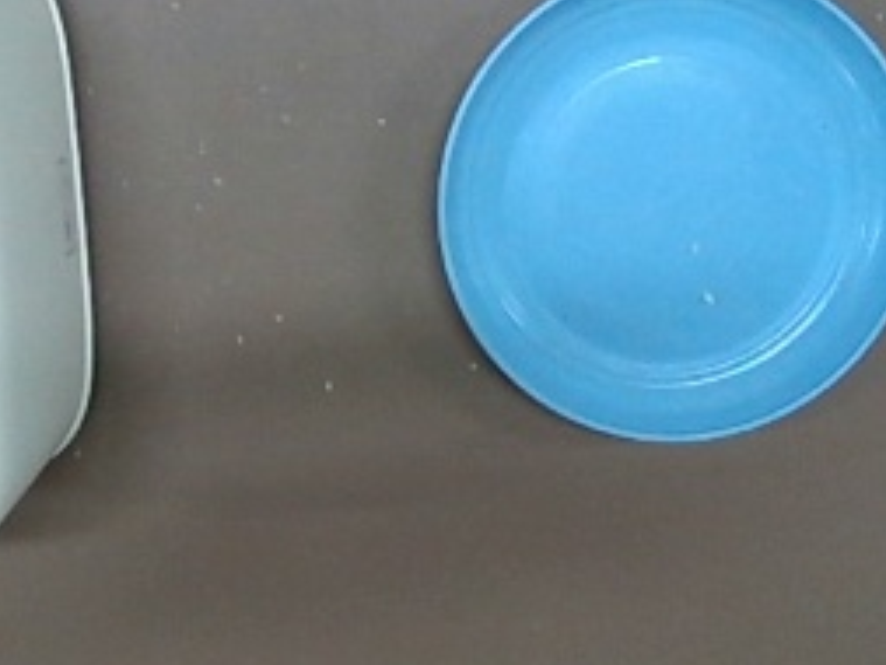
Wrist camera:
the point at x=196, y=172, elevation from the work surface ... 0 cm.
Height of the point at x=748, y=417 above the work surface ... 2 cm.
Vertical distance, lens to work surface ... 57 cm.
